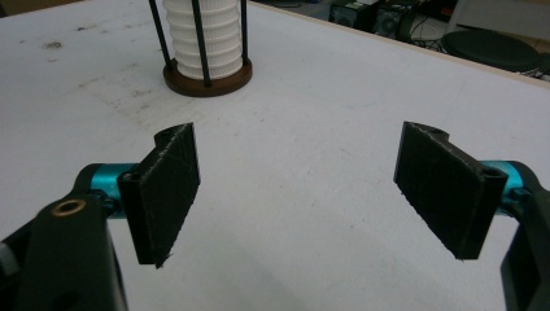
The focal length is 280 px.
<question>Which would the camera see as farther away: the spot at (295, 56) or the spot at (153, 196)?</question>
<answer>It would be the spot at (295, 56).</answer>
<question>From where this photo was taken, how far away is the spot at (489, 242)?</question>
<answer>Estimated at 19.2 cm.</answer>
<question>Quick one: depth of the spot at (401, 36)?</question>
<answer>I'd estimate 165.4 cm.</answer>
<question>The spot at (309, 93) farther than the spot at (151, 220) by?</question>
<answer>By about 25.0 cm.</answer>
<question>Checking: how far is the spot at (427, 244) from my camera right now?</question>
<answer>Maybe 19.0 cm.</answer>
